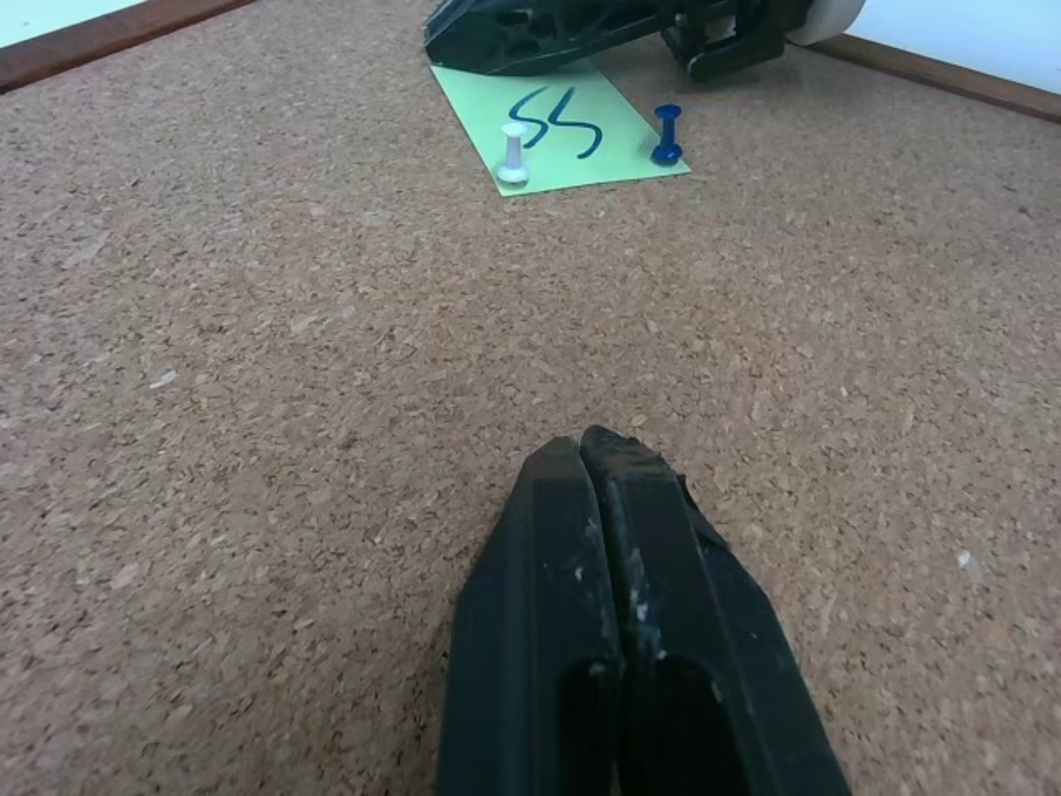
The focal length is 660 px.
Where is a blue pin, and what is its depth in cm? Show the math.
Location: (667, 135)
Edges: (667, 105), (667, 165)
Size in the image = 165 − 105 = 60 px
Actual size ≈ 1.5 cm
Distance from the camera = focal length × actual size ÷ size in the image = 660 × 1.5 ÷ 60 = 16.5 cm
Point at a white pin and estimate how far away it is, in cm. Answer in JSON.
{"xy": [516, 153], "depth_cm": 15.6}
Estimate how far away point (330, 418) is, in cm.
10.9
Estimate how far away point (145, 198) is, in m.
0.142
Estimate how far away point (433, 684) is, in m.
0.084
